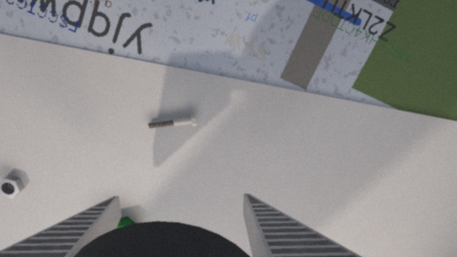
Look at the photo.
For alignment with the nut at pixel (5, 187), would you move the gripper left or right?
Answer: My answer: left.
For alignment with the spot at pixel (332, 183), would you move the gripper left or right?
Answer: My answer: right.
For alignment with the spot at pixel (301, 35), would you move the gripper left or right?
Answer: My answer: right.
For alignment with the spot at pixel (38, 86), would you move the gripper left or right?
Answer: My answer: left.
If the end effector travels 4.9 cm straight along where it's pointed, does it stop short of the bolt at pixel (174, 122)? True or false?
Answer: False
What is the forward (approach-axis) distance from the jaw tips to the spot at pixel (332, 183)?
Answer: 1.4 in.
